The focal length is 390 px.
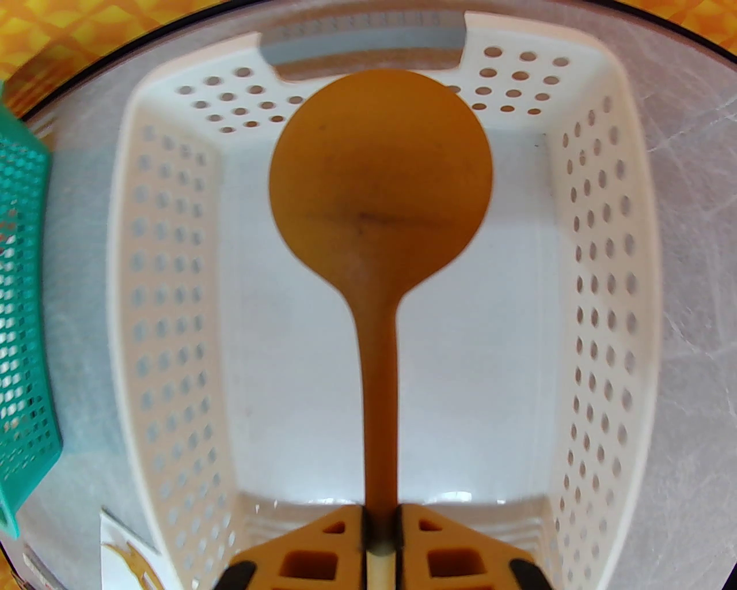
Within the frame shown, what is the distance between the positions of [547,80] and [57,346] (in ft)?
1.216

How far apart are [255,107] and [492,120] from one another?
121 mm

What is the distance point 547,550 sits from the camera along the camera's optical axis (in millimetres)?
182

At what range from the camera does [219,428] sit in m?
0.201

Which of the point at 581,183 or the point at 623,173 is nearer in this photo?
the point at 623,173

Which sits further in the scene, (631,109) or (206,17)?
(206,17)

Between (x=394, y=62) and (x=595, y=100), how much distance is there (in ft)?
0.290

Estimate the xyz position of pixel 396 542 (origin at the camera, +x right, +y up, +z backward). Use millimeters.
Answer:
(6, -54, -80)

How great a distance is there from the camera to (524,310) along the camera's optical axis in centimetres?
19.0

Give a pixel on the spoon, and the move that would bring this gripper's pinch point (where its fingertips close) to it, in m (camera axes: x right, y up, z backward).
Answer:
(379, 173), offset (-0.001, 0.075, 0.021)

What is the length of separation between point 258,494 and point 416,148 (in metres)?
0.215

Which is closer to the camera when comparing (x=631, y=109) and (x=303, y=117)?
(x=303, y=117)

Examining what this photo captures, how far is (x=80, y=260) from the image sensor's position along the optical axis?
21.9cm

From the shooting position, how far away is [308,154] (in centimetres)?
6.9

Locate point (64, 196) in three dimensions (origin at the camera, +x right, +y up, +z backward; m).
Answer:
(-0.249, 0.097, -0.219)

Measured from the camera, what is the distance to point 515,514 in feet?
0.649

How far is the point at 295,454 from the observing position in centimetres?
20.7

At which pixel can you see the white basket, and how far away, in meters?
(166, 258), 0.159 meters

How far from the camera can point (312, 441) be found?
0.205 meters
